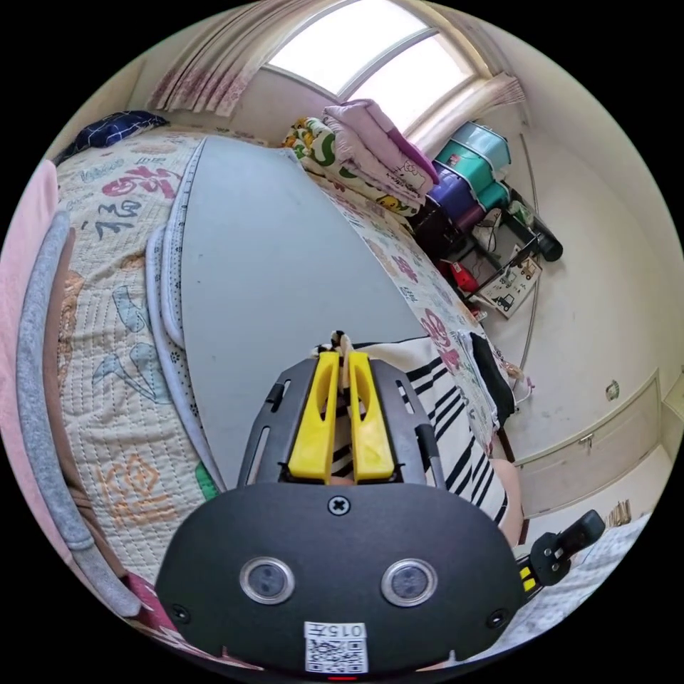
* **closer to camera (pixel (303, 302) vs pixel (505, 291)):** pixel (303, 302)
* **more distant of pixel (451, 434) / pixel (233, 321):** pixel (451, 434)
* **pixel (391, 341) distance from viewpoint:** 17.3 inches
